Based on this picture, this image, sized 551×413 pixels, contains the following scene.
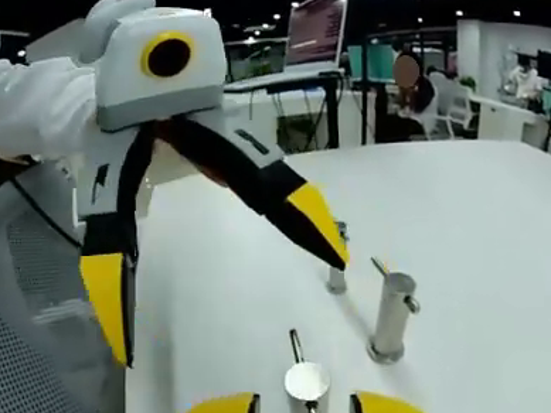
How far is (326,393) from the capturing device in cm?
10.4

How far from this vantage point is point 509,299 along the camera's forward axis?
8.06 inches

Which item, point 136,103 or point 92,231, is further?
point 136,103

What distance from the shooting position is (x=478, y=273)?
0.243 metres

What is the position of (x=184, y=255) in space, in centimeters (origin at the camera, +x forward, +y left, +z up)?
(32.6, 10.3, -5.3)

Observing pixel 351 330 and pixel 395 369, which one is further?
pixel 351 330

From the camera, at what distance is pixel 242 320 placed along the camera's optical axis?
0.746 ft

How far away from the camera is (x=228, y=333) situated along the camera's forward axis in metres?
0.216

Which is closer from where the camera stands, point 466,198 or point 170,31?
point 170,31

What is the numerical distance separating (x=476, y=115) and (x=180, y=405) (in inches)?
155.82

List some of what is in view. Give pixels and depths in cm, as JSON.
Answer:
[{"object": "pin", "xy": [309, 385], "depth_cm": 10.5}]

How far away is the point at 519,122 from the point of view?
254.0 cm

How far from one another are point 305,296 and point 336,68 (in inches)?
23.12

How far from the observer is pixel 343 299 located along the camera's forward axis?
0.780ft

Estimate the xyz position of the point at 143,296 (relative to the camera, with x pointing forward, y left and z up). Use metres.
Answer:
(0.267, 0.131, -0.084)

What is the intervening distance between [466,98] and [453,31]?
8.367ft

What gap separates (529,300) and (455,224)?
149 millimetres

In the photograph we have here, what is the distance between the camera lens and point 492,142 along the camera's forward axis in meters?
0.768
